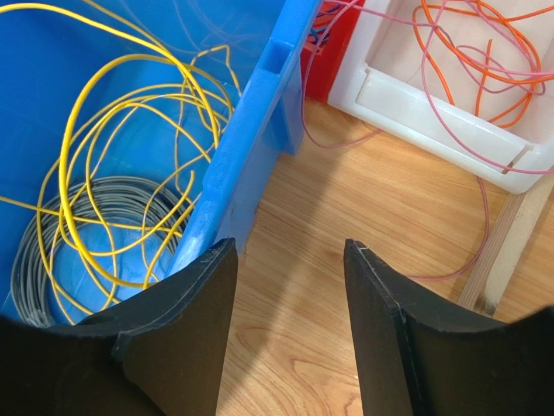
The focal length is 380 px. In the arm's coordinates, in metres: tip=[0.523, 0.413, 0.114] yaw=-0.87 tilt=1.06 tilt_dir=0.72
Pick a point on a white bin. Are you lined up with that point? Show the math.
White bin: pixel (420, 118)
Going straight down, the gripper lands at: (297, 257)
Error right in the picture ≈ 0.069 m
Error up in the picture ≈ 0.070 m
Picture right, in the arm's axes = (cos(yaw), sin(yaw)) = (cos(-0.87), sin(-0.87)) = (0.645, -0.764)
Picture up, in the arm's axes = (-sin(yaw), cos(yaw)) = (0.764, 0.645)
Move = error right · picture right + error up · picture up = 0.069 · (0.645, -0.764) + 0.070 · (0.764, 0.645) = (0.098, -0.008) m
New position = tip + move = (0.523, 0.413) + (0.098, -0.008) = (0.621, 0.405) m
Distance to move = √(0.098² + (-0.008)²) = 0.098 m
Lined up (within 0.02 m)? 0.098 ≥ 0.02, so no
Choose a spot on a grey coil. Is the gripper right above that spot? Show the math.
Grey coil: pixel (123, 205)
Going straight down, the gripper lands at: (297, 257)
Error right in the picture ≈ -0.107 m
Error up in the picture ≈ 0.031 m
Picture right, in the arm's axes = (cos(yaw), sin(yaw)) = (cos(-0.87), sin(-0.87)) = (0.645, -0.764)
Picture up, in the arm's axes = (-sin(yaw), cos(yaw)) = (0.764, 0.645)
Move = error right · picture right + error up · picture up = -0.107 · (0.645, -0.764) + 0.031 · (0.764, 0.645) = (-0.045, 0.102) m
New position = tip + move = (0.523, 0.413) + (-0.045, 0.102) = (0.478, 0.515) m
Distance to move = √((-0.045)² + 0.102²) = 0.111 m
Lined up (within 0.02 m)? 0.111 ≥ 0.02, so no
